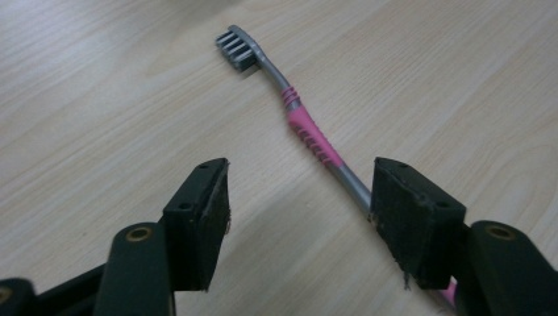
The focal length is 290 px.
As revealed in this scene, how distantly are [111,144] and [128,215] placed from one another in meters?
0.040

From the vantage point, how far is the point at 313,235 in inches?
5.14

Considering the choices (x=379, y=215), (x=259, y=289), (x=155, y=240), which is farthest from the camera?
(x=259, y=289)

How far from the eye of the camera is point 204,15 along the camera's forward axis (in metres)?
0.183

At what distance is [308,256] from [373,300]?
32 millimetres

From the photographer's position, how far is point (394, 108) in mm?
159

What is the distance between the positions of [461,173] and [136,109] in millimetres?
174

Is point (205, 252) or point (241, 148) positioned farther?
point (241, 148)

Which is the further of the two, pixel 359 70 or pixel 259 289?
pixel 359 70

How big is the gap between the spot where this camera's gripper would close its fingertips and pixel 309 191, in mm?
27

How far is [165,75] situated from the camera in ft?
0.537

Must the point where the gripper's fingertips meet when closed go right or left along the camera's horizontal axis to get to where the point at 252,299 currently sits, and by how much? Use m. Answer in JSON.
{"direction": "left", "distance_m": 0.021}

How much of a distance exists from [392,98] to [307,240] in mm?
94

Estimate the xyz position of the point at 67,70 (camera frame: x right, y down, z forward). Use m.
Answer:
(-0.122, -0.051, 0.163)

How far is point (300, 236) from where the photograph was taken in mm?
130

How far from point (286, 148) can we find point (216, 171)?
63mm

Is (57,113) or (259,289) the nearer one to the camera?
(259,289)

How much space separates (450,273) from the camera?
0.237 feet

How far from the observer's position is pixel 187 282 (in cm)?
7.2

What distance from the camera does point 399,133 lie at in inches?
6.00

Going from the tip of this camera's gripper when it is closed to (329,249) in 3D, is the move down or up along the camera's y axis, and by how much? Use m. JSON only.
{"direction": "down", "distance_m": 0.034}

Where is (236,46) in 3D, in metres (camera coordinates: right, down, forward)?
(-0.025, -0.064, 0.164)

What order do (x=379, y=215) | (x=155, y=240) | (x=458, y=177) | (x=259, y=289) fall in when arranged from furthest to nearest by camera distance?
(x=458, y=177), (x=259, y=289), (x=379, y=215), (x=155, y=240)

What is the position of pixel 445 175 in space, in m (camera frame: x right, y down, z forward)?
(0.084, 0.009, 0.144)

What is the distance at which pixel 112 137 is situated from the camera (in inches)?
5.79

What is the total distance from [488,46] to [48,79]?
0.869 feet

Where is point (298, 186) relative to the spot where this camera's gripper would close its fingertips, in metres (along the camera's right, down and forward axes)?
(0.000, 0.006, 0.026)
